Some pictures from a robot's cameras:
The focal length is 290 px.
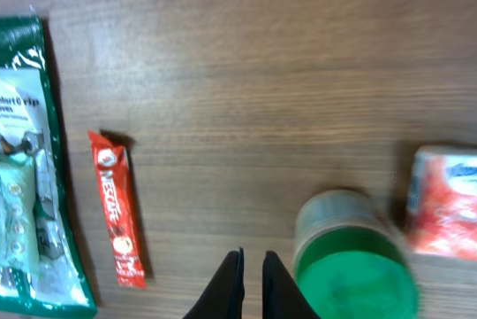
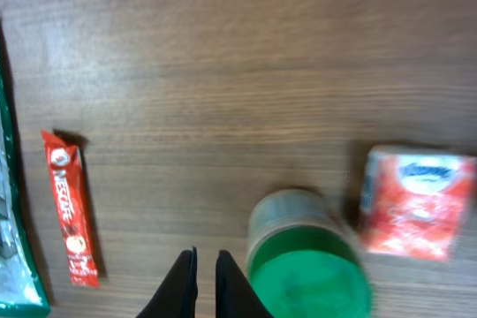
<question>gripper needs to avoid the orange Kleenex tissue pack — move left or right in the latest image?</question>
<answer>left</answer>
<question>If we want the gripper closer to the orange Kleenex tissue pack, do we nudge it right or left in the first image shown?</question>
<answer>right</answer>
